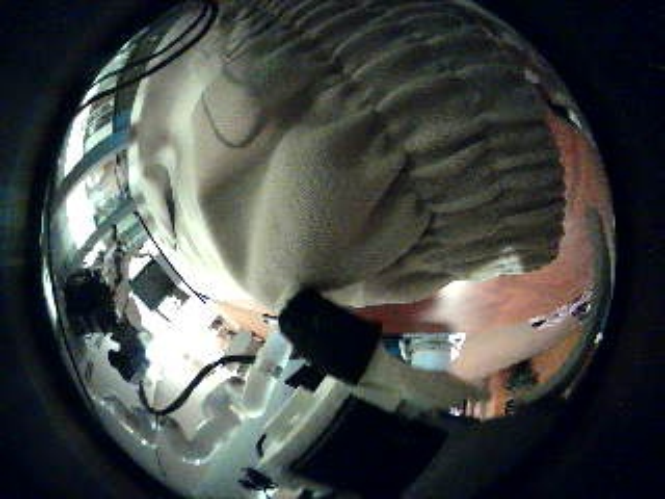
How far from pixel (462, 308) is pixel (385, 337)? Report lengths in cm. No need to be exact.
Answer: 24 cm
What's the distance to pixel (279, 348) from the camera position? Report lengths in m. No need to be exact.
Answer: Depth: 0.44 m.
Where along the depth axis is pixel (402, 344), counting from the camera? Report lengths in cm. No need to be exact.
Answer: Roughly 29 cm.
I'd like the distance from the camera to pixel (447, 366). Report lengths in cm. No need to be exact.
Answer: Somewhere near 21 cm.
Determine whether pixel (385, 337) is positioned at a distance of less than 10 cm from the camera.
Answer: nope
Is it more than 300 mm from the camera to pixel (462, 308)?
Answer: nope
